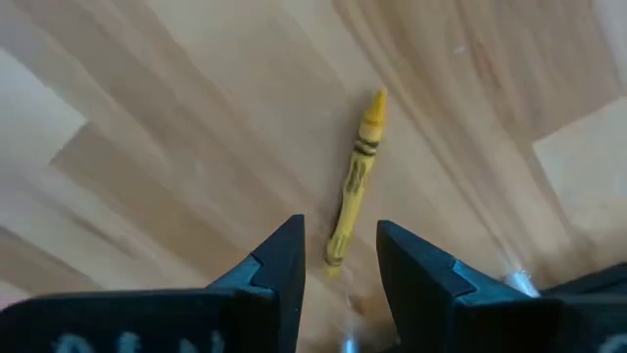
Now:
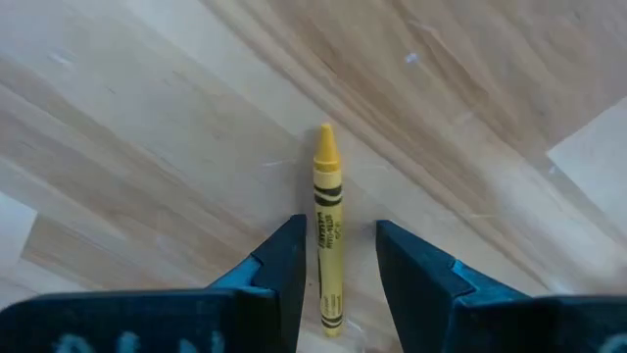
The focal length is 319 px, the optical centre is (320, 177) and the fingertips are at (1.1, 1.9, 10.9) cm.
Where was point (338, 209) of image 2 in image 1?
[370, 161]
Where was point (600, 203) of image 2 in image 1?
[558, 191]
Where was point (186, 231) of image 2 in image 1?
[228, 162]
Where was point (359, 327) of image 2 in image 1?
[350, 272]
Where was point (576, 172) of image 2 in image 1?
[550, 165]
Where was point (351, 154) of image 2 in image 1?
[392, 117]
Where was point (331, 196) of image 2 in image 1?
[368, 148]
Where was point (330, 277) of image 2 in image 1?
[346, 221]
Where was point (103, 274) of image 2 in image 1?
[130, 194]
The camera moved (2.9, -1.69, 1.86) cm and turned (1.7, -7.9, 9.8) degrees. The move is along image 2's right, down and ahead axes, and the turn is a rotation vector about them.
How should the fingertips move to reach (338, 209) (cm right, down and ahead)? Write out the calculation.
In image 1: (370, 161)
Lens distortion: small
Without the rotation = (370, 161) rotated by (-1.7, 7.9, -9.8) degrees = (413, 158)
Disparity in x = 413 − 338 = 75 px
Pixels from centre = 413 − 320 = 93 px
Depth = (focal length × move right − pixels from centre × move ahead) / disparity = (319 × 2.9 − 93 × 1.86) / 75 = (925.1 − 172.98) / 75 = 752.12 / 75 = 10.0 cm
Right of the camera = (x − centre x) × depth / focal length = (338 − 320) × 10.0 / 319 = 0.6 cm
Down from the camera = (y − centre y) × depth / focal length = (209 − 177) × 10.0 / 319 = 1.0 cm
Offset = (right, down, depth) − fingertips = (0.6, 1.0, 10.0) − (1.1, 1.9, 10.9) = (-0.5, -0.9, -0.9) cm
Would closing now pinch that exact spot? maybe
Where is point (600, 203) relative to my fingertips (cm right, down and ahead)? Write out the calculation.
In image 1: (558, 191)
Lens distortion: small
Without the rotation = (558, 191) rotated by (-1.7, 7.9, -9.8) degrees = (634, 153)
Disparity in y = 153 − 203 = -50 px
Pixels from centre = 153 − 177 = -24 px
Depth = (focal length × move down − pixels from centre × move ahead) / disparity = (319 × (-1.69) − (-24) × 1.86) / (-50) = (-539.11 − (-44.64)) / (-50) = -494.47 / (-50) = 9.9 cm
Right of the camera = (x − centre x) × depth / focal length = (600 − 320) × 9.9 / 319 = 8.7 cm
Down from the camera = (y − centre y) × depth / focal length = (203 − 177) × 9.9 / 319 = 0.8 cm
Offset = (right, down, depth) − fingertips = (8.7, 0.8, 9.9) − (1.1, 1.9, 10.9) = (7.6, -1.1, -1.0) cm
Would closing now pinch that exact spot? no
